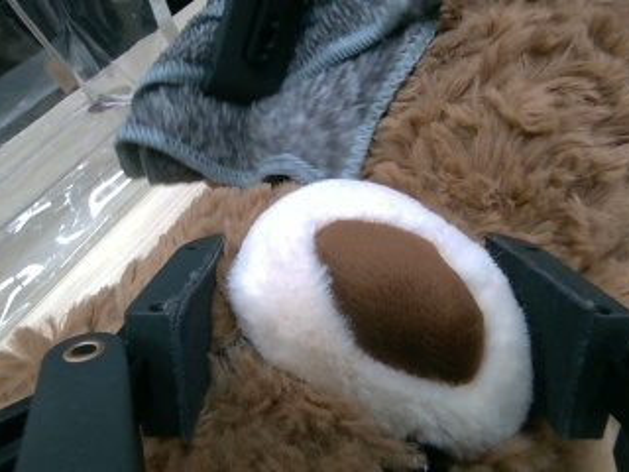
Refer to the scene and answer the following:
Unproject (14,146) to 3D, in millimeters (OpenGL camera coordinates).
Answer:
(-304, 91, -432)

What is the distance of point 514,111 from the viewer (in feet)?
0.352

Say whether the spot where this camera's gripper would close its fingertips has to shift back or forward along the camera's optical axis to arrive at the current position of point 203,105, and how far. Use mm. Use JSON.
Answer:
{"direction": "forward", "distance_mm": 24}

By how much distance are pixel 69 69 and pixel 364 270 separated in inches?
16.80

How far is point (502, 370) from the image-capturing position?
0.252 feet

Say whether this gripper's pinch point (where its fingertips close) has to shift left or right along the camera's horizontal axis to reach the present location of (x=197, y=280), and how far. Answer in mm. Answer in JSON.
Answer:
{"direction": "left", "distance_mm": 32}

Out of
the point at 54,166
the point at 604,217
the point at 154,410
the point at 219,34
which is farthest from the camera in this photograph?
the point at 54,166

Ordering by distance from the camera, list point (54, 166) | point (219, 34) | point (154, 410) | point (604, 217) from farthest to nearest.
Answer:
point (54, 166), point (219, 34), point (604, 217), point (154, 410)

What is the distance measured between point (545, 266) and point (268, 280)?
0.176 ft

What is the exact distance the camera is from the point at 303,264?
3.25 inches

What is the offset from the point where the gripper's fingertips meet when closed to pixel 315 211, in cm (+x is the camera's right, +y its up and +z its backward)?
(-1.1, 1.3, 2.3)

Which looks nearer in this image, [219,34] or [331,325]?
[331,325]

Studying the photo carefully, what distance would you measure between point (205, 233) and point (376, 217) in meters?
0.044

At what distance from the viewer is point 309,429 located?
77mm

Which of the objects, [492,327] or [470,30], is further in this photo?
[470,30]

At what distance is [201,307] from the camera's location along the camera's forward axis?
7.9cm

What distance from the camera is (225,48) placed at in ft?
0.429

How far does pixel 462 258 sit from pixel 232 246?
0.166ft

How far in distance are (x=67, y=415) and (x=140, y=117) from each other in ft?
0.344

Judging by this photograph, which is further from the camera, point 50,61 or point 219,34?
point 50,61

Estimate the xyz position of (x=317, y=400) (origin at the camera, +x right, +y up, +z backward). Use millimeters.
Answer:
(1, -30, -79)

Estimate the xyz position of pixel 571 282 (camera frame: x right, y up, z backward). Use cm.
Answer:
(4.6, -0.8, -7.6)

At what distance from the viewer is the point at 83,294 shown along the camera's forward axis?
0.257 metres

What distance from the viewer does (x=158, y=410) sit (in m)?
0.069

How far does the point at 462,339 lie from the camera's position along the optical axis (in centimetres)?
7.5

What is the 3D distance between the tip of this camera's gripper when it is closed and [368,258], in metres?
0.032
